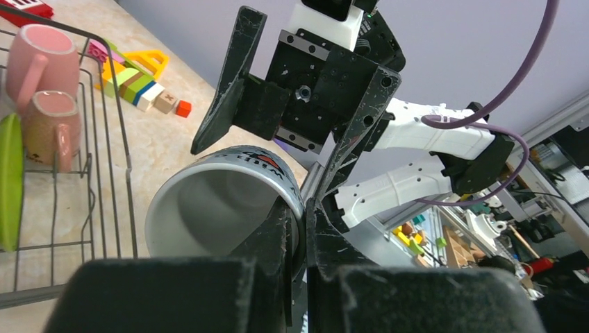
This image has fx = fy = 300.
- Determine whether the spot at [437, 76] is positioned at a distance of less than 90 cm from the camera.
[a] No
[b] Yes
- b
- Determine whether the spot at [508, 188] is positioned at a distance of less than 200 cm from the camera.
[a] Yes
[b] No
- a
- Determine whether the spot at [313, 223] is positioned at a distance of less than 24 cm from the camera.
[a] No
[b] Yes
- b
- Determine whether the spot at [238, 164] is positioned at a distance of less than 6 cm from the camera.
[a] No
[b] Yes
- a
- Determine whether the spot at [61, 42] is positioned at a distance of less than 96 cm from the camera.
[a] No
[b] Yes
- b
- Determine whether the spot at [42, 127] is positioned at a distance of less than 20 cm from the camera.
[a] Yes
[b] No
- b
